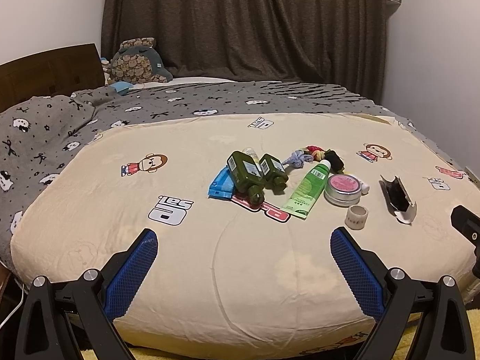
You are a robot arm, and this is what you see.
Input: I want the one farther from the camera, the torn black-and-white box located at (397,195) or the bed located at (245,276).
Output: The torn black-and-white box.
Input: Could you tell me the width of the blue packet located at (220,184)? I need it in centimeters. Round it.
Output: 4cm.
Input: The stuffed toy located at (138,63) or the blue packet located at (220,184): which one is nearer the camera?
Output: The blue packet.
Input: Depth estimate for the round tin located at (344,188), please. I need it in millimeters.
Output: 338mm.
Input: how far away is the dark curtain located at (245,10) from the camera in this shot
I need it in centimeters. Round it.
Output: 131cm.
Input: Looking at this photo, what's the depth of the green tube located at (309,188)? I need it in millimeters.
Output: 371mm.
